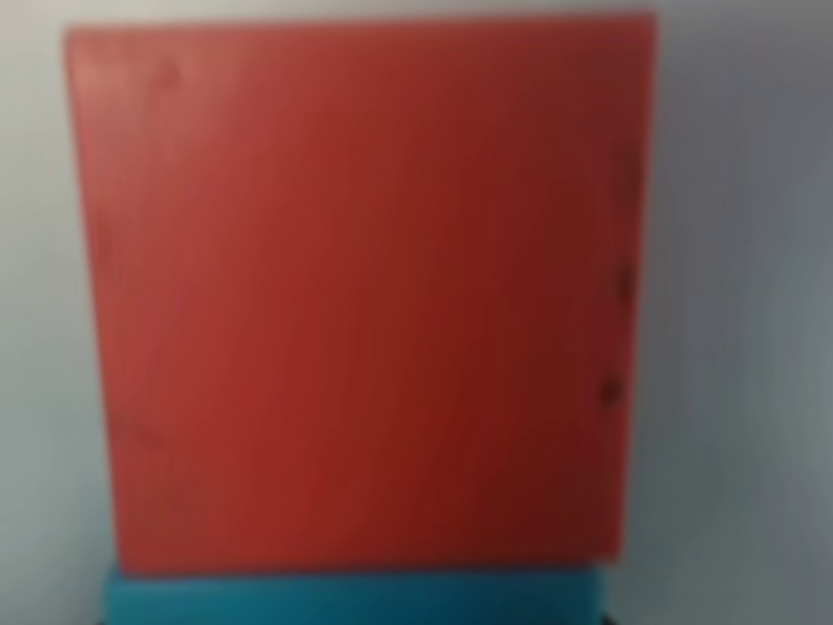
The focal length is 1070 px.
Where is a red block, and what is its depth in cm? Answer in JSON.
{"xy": [364, 229], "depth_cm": 8.9}
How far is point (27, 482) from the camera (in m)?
0.14
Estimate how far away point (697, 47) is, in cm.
12.7
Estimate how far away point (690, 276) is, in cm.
13.5
